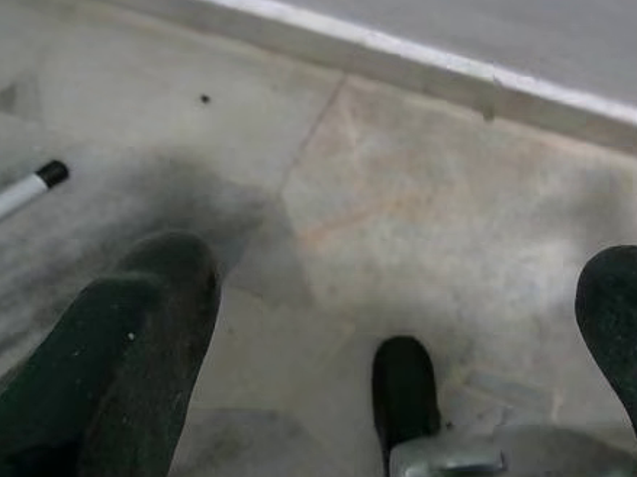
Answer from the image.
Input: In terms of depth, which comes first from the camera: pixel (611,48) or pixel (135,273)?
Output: pixel (135,273)
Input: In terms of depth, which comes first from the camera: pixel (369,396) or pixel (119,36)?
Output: pixel (369,396)
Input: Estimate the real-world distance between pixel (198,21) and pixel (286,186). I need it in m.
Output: around 0.234m
